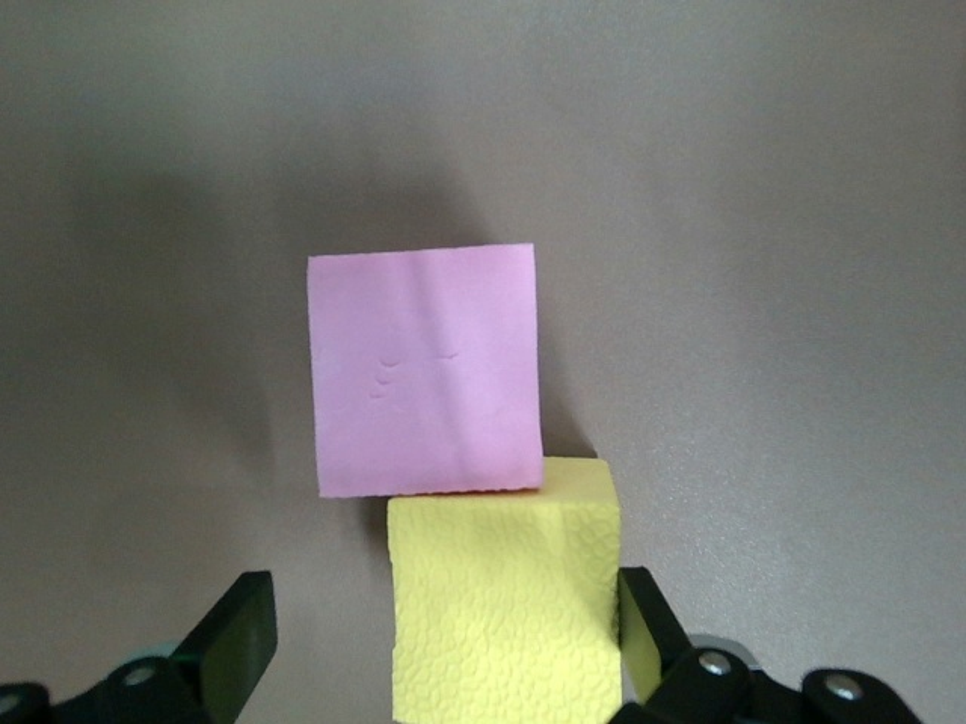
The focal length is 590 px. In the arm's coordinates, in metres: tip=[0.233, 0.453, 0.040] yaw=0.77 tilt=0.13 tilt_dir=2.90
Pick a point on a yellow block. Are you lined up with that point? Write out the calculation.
Yellow block: pixel (506, 604)
Going straight down, the gripper lands at: (447, 576)
Gap right in the image ~ 0.017 m
Gap up in the image ~ -0.003 m
Image right, in the arm's axes = (cos(yaw), sin(yaw)) = (cos(0.77), sin(0.77)) = (0.718, 0.696)
Image up, in the arm's axes = (-sin(yaw), cos(yaw)) = (-0.696, 0.718)
Move = gap right * image right + gap up * image up = 0.017 * (0.718, 0.696) + (-0.003) * (-0.696, 0.718) = (0.014, 0.010) m
New position = tip + move = (0.233, 0.453) + (0.014, 0.010) = (0.247, 0.463) m
Distance to move = sqrt(0.014**2 + 0.010**2) = 0.017 m
Lined up (within 0.02 m)? 0.017 < 0.02, so yes
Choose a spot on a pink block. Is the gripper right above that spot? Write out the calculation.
Pink block: pixel (424, 371)
Going straight down, the gripper lands at: (447, 576)
Gap right in the image ~ -0.004 m
Gap up in the image ~ 0.058 m
Image right, in the arm's axes = (cos(yaw), sin(yaw)) = (cos(0.77), sin(0.77)) = (0.718, 0.696)
Image up, in the arm's axes = (-sin(yaw), cos(yaw)) = (-0.696, 0.718)
Move = gap right * image right + gap up * image up = -0.004 * (0.718, 0.696) + 0.058 * (-0.696, 0.718) = (-0.043, 0.039) m
New position = tip + move = (0.233, 0.453) + (-0.043, 0.039) = (0.190, 0.492) m
Distance to move = sqrt((-0.043)**2 + 0.039**2) = 0.058 m
Lined up (within 0.02 m)? 0.058 >= 0.02, so no
